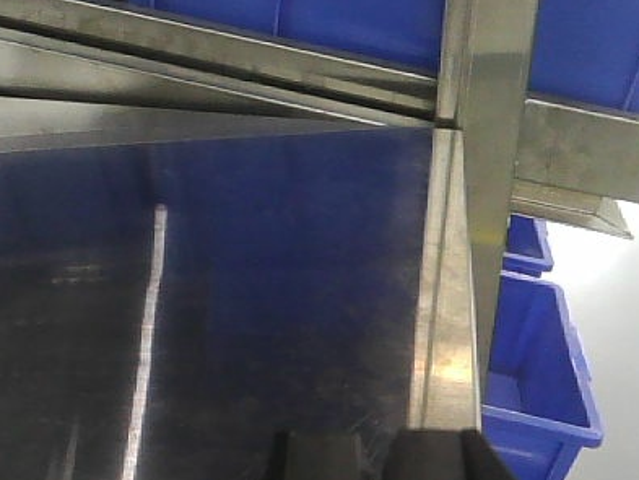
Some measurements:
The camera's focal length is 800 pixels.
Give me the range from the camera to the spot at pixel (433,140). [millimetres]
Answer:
~585 millimetres.
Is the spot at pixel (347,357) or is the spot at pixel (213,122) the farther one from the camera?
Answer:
The spot at pixel (213,122).
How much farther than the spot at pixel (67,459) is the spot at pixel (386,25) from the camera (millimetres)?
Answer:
~322 millimetres.
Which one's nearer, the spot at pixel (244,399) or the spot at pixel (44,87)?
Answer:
The spot at pixel (244,399).
